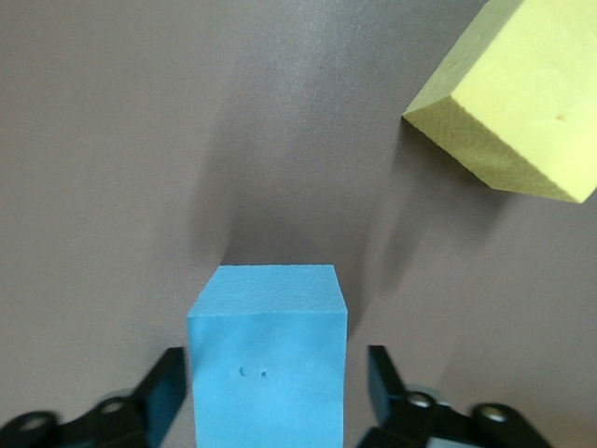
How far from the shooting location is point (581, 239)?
0.609ft

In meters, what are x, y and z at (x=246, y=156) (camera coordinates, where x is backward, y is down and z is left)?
(-0.179, -0.034, 0.027)

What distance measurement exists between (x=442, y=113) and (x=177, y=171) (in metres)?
0.12

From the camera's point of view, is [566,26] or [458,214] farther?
[458,214]

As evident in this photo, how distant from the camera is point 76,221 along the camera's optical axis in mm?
185

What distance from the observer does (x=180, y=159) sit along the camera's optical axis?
7.05 inches

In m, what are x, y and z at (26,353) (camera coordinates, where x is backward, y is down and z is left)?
(-0.199, 0.071, 0.153)

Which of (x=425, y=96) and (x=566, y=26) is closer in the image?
(x=566, y=26)

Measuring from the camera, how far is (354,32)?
168mm

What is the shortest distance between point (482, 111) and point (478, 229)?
0.08m

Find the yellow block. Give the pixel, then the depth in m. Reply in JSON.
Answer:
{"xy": [513, 104], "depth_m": 0.118}

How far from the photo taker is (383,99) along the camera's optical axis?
17.3cm

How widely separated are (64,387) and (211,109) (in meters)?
0.18

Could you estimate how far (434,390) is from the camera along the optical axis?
0.659ft

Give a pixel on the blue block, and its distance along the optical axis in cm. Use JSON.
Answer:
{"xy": [266, 365], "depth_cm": 13.4}

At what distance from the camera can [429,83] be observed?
16.4cm

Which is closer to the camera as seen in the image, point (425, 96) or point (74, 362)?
point (425, 96)

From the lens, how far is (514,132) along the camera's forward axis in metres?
0.12
